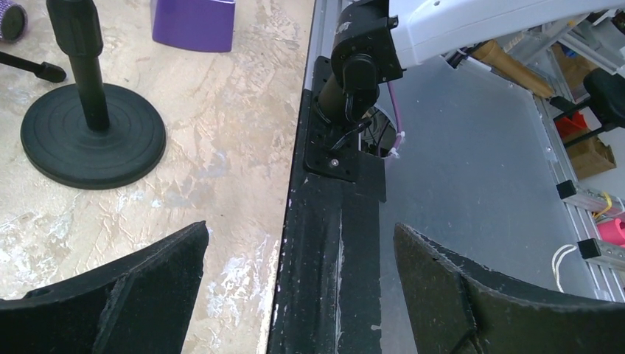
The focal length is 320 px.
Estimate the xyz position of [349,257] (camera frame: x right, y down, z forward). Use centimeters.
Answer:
(3.4, 8.2, 33.8)

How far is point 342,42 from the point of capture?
12.31 inches

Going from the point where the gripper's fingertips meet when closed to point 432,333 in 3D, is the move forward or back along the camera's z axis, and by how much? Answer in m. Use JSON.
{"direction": "back", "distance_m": 0.047}

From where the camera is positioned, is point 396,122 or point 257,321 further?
point 396,122

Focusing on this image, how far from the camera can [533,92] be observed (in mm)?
740

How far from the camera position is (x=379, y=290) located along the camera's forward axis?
1.098 feet

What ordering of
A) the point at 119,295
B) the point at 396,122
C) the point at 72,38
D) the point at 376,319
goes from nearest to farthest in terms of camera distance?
1. the point at 119,295
2. the point at 72,38
3. the point at 376,319
4. the point at 396,122

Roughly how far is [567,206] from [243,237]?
0.590 meters

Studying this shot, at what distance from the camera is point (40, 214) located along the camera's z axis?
0.811 ft

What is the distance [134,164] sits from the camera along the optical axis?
0.932 ft

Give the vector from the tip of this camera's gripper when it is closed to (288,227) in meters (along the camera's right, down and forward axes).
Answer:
(-0.022, 0.025, 0.181)

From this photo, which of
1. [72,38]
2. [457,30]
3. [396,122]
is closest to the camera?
[72,38]

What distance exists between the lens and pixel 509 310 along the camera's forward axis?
63mm

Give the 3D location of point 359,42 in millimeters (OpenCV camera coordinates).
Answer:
(41, -134, 308)

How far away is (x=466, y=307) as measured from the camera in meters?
0.079

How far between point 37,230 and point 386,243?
0.323 m

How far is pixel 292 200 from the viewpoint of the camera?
346mm

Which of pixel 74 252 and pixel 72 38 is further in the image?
pixel 74 252

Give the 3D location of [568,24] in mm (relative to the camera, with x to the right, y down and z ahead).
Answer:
(540, -333, 673)

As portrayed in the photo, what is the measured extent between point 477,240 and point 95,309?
455 millimetres

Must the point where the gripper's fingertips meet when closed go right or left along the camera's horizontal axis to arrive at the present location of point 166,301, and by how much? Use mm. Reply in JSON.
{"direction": "left", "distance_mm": 43}

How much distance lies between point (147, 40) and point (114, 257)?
254 millimetres

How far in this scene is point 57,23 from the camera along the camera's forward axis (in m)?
0.186

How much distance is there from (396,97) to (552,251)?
1.122 ft

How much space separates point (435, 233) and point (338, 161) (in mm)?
157

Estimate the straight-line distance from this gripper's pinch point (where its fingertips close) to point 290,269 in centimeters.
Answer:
17.4

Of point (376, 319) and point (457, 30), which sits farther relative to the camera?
point (376, 319)
